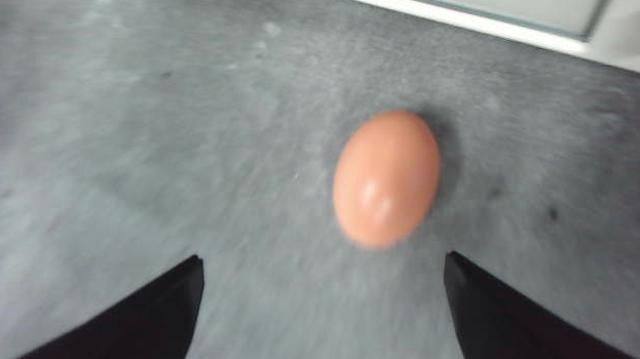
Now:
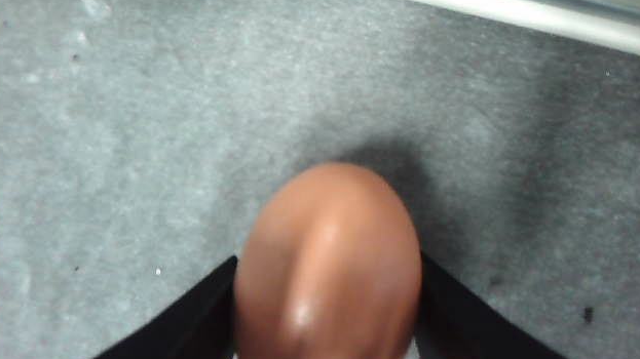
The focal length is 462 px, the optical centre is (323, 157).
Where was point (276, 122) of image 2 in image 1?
[372, 95]
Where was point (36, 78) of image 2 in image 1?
[235, 66]
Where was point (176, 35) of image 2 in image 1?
[317, 45]
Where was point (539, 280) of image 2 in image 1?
[523, 191]
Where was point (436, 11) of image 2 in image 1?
[472, 36]
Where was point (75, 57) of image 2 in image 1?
[258, 56]
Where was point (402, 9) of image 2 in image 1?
[452, 34]
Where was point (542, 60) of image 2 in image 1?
[536, 65]
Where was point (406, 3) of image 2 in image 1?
[454, 30]
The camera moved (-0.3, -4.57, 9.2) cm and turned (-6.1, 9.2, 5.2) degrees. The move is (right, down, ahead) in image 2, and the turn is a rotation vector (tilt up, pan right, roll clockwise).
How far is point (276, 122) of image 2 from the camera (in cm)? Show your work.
Match in image 1: (372, 95)
Lens distortion: small
With the camera's turn undone = (372, 95) rotated by (6.1, -9.2, -5.2) degrees = (290, 43)
Parallax in y = 43 - 122 = -79 px
Pixels from centre = 43 - 157 = -114 px
Depth = (focal length × move down - pixels from centre × move ahead) / parallax = (462 × (-4.57) - (-114) × 9.2) / (-79) = (-2111.34 - (-1048.8)) / (-79) = -1062.54 / (-79) = 13.4 cm
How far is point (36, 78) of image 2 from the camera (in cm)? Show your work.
Match in image 1: (235, 66)
Lens distortion: small
With the camera's turn undone = (235, 66) rotated by (6.1, -9.2, -5.2) degrees = (140, 21)
Parallax in x = 140 - 36 = 104 px
Pixels from centre = 140 - 323 = -183 px
Depth = (focal length × move right - pixels from centre × move ahead) / parallax = (462 × (-0.3) - (-183) × 9.2) / 104 = (-138.6 - (-1683.6)) / 104 = 1545 / 104 = 14.9 cm
